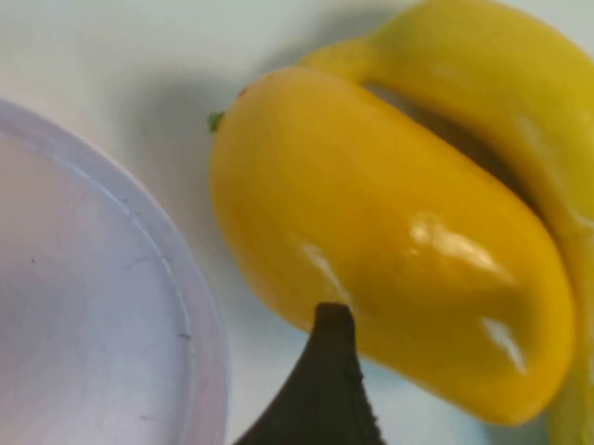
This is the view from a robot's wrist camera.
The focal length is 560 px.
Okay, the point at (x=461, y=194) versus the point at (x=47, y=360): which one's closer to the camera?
The point at (x=461, y=194)
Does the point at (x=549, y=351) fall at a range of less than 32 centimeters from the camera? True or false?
True
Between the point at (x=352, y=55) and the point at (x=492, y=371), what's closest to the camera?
The point at (x=492, y=371)
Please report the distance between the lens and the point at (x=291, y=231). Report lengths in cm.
14.1 centimeters
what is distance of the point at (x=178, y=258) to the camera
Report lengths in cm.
18.3 centimeters
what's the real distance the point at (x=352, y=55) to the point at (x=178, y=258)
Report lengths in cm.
8.4 centimeters
